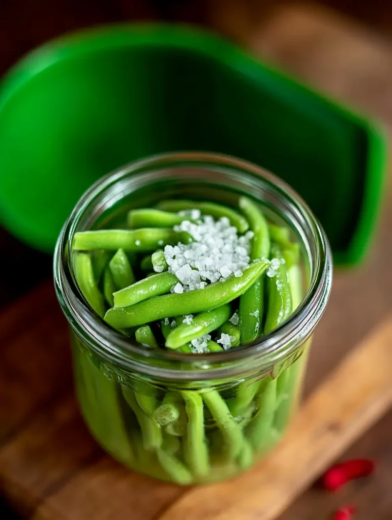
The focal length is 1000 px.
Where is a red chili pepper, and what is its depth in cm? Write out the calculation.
Position in the image: (347, 473)
Edge pixels: (322, 482), (373, 462)
Size in pixels = √((373 - 322)² + (482 - 462)²) = 55 px
Real size ≈ 2.3 cm
Distance = focal length · real size / size in pixels = 1000 · 2.3 / 55 = 41.8 cm
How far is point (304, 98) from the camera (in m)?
0.485
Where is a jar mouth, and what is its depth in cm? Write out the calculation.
Position in the image: (195, 362)
Edge pixels: (53, 272), (330, 274)
Size in pixels = √((330 - 53)² + (274 - 272)²) = 277 px
Real size ≈ 9.3 cm
Distance = focal length · real size / size in pixels = 1000 · 9.3 / 277 = 33.6 cm
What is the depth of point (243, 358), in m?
0.320
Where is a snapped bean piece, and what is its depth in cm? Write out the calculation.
Position in the image: (186, 299)
Edge pixels: (108, 323), (267, 266)
Size in pixels = √((267 - 108)² + (323 - 266)²) = 169 px
Real size ≈ 5.6 cm
Distance = focal length · real size / size in pixels = 1000 · 5.6 / 169 = 33.1 cm
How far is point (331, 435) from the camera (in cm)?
39.9
